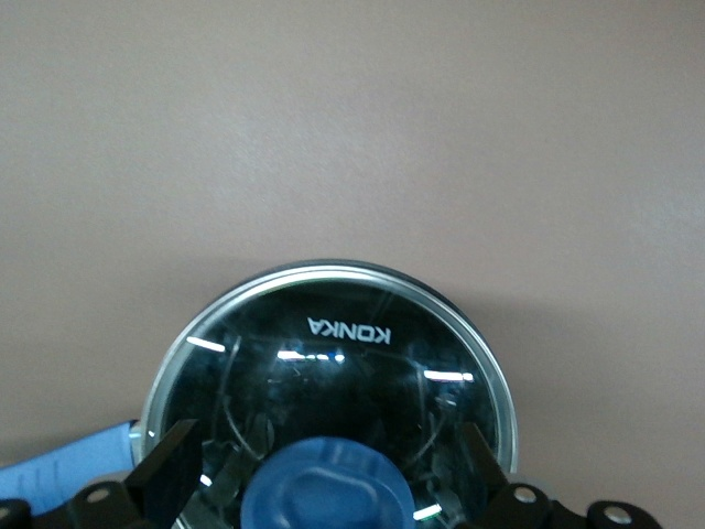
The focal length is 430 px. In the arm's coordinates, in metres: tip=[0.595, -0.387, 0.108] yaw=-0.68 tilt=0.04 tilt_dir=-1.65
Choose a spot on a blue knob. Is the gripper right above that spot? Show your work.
Blue knob: at (324, 496)
Spot straight below the gripper: (329, 430)
Gap right in the image ≈ -0.001 m
Gap up in the image ≈ -0.014 m
Image right, in the arm's axes = (cos(yaw), sin(yaw)) = (cos(-0.68), sin(-0.68)) = (0.778, -0.629)
Image up, in the arm's axes = (-sin(yaw), cos(yaw)) = (0.629, 0.778)
Move = gap right * image right + gap up * image up = -0.001 * (0.778, -0.629) + (-0.014) * (0.629, 0.778) = (-0.010, -0.010) m
Target = tip + move = (0.595, -0.387) + (-0.010, -0.010) = (0.585, -0.397) m
Distance to move = sqrt((-0.010)^2 + (-0.010)^2) = 0.014 m
Lined up (within 0.02 m)? 0.014 < 0.02, so yes
